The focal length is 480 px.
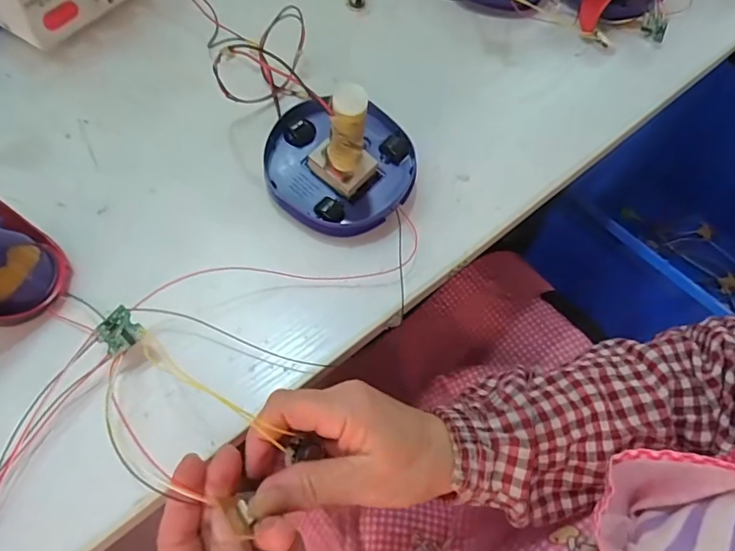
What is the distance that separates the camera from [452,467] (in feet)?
0.840

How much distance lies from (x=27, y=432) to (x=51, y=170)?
197mm

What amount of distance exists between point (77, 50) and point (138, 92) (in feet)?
0.256

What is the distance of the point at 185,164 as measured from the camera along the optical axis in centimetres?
37.2

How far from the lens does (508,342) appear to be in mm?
522

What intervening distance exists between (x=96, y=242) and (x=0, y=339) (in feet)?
0.277

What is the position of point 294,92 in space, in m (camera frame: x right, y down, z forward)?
(-0.063, -0.158, 0.416)

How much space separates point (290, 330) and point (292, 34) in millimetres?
255

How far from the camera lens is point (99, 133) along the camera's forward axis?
38.2cm

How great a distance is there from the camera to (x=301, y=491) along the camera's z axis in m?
0.239

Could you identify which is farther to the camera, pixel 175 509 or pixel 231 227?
pixel 231 227

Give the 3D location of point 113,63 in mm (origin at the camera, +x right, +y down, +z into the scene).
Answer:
(-221, -185, 418)

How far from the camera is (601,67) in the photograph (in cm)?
48.2

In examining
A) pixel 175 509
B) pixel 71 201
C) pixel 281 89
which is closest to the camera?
pixel 175 509

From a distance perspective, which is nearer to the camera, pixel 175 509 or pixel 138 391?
pixel 175 509

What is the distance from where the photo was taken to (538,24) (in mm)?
474

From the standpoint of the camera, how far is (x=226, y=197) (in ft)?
1.194

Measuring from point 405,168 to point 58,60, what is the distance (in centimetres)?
31.7

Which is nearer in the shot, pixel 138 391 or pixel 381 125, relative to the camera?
pixel 138 391

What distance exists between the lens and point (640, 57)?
0.487 m

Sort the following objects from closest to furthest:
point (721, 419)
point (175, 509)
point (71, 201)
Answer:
point (175, 509)
point (721, 419)
point (71, 201)

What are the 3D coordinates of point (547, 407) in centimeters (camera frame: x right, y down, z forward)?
(10.9, 7.9, 28.9)

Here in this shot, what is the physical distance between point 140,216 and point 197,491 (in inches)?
8.04
